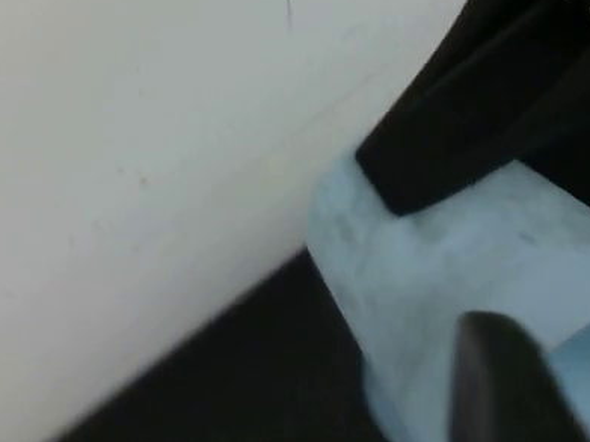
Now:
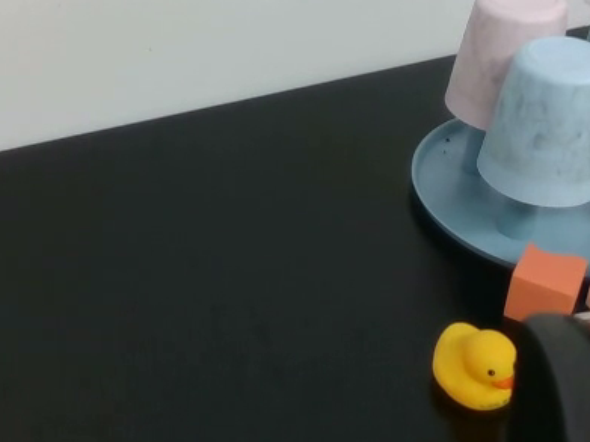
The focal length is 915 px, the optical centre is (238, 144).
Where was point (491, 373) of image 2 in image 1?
out of view
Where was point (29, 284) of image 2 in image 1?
out of view
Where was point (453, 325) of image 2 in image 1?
out of view
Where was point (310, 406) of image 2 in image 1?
out of view
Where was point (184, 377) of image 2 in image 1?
out of view
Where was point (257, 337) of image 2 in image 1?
out of view
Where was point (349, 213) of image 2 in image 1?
out of view
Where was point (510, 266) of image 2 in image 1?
out of view
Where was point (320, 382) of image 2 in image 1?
out of view
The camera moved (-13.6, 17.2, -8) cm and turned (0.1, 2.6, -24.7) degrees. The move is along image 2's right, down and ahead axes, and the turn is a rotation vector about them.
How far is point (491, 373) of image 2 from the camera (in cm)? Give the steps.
Match in image 1: out of view, so can't triangulate
Depth ≈ 49.7 cm
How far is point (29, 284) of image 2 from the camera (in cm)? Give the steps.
Match in image 1: out of view, so can't triangulate
Depth ≈ 56.2 cm
